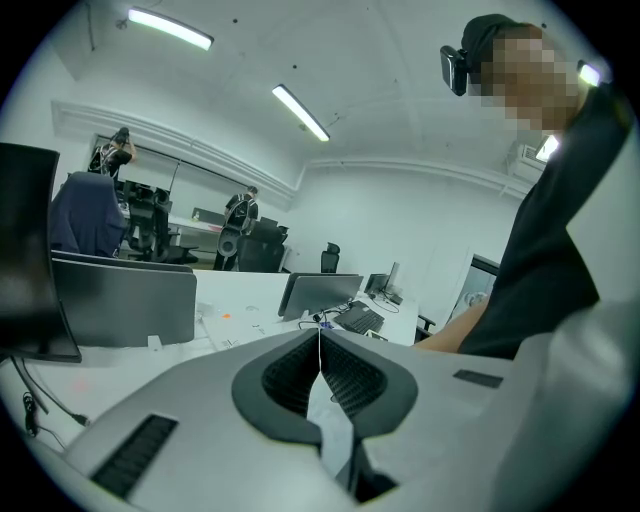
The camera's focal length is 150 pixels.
> Estimate the distance between the camera and the spot at (338, 266). Measure in meters.
3.08
> The spot at (395, 281) — depth (meters)?
2.39
> What distance is the spot at (272, 281) from the camera at (meters)?
1.17
> What's the 3D distance the spot at (383, 285) to the spot at (338, 266) (meters)?
1.27
